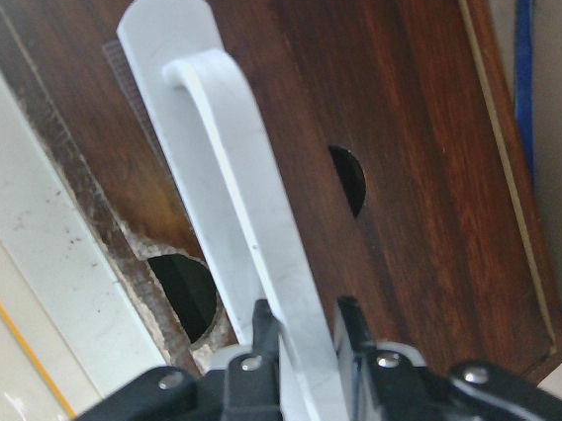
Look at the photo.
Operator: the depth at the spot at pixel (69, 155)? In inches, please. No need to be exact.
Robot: 6
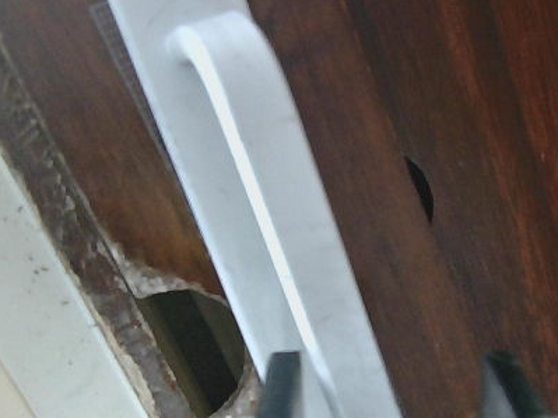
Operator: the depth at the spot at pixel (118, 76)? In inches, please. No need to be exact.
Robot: 7
